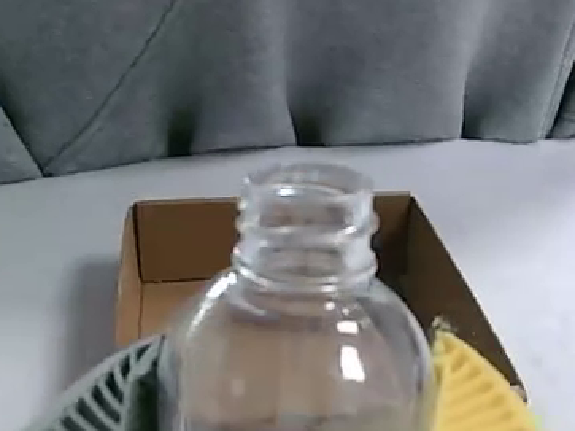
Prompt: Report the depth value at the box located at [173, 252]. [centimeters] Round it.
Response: Roughly 42 cm.

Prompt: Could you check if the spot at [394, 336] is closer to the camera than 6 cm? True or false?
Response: False.

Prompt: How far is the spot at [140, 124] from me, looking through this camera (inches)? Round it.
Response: Roughly 20 in.

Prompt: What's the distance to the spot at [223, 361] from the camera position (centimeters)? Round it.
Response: Roughly 10 cm.

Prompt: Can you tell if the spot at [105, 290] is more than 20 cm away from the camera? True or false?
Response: True.

